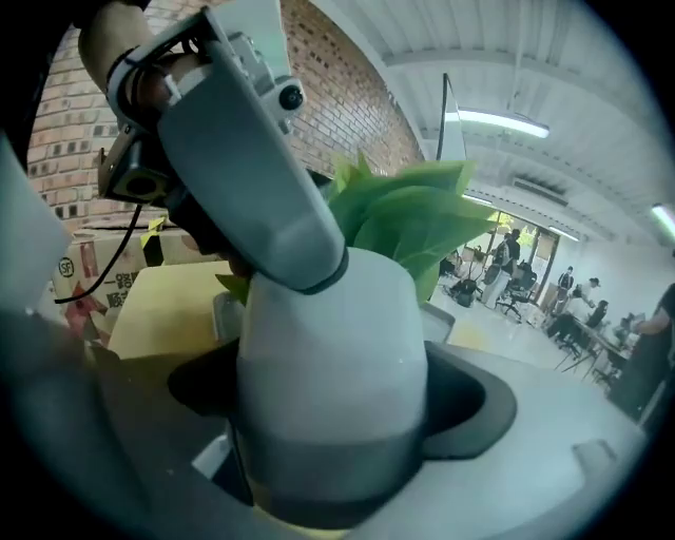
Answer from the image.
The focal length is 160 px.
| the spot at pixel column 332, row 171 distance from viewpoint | 1103 millimetres |
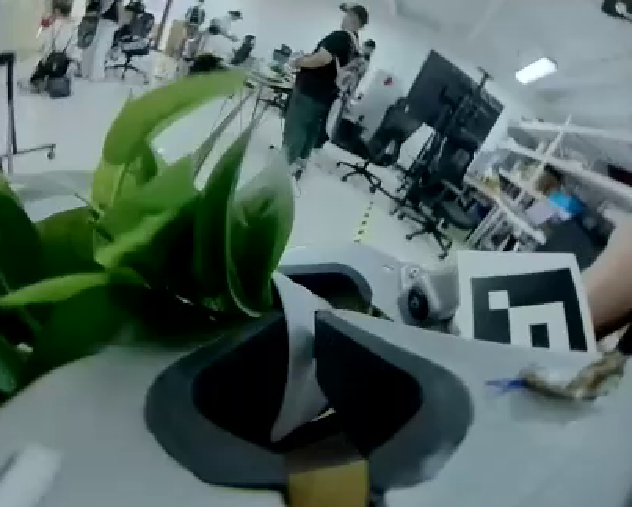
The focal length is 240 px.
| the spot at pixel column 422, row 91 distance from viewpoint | 1830 millimetres |
